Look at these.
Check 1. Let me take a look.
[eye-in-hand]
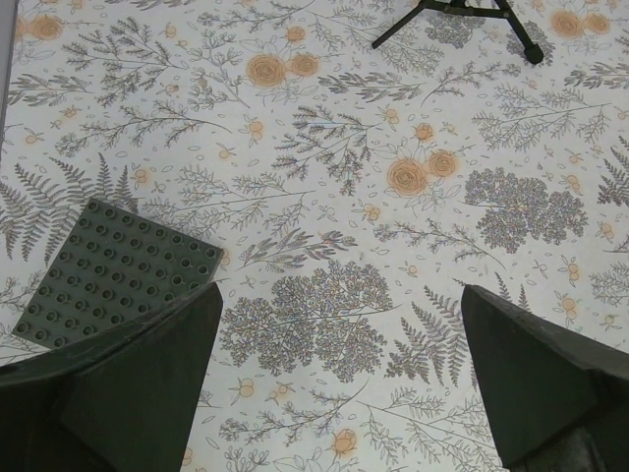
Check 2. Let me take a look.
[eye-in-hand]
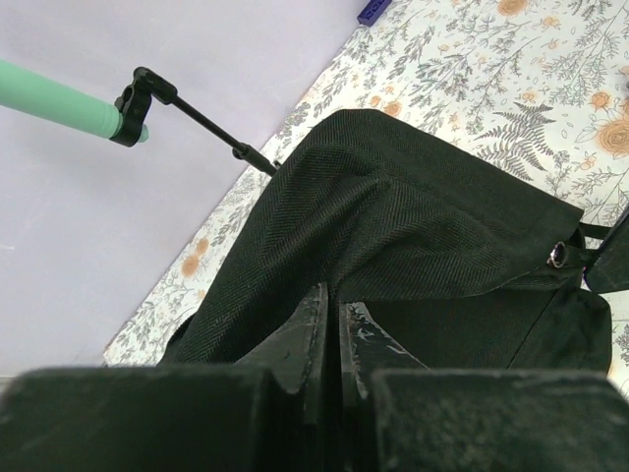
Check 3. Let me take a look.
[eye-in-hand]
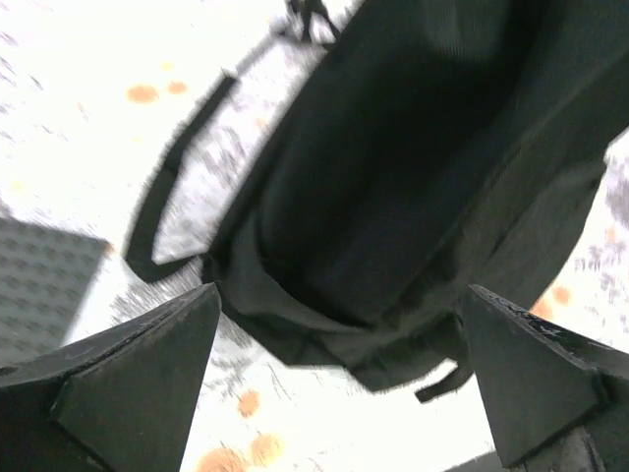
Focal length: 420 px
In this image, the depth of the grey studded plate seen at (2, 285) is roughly 36 cm.
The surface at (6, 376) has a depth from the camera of 8 cm.
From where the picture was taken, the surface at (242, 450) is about 34 cm away.
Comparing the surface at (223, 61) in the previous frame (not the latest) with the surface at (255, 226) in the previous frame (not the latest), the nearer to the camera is the surface at (255, 226) in the previous frame (not the latest).
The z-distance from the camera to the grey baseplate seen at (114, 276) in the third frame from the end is 37 cm.
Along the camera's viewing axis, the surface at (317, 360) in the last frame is 37 cm out.
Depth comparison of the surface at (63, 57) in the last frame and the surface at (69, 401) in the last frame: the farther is the surface at (63, 57) in the last frame.
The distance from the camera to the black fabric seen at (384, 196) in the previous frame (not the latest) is 14 cm.
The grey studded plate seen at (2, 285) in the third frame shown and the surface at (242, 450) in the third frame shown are 24 cm apart.
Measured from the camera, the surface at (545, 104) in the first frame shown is 45 cm away.
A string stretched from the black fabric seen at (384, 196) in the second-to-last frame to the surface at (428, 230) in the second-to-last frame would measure 2 cm.
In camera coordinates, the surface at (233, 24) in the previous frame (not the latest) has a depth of 61 cm.
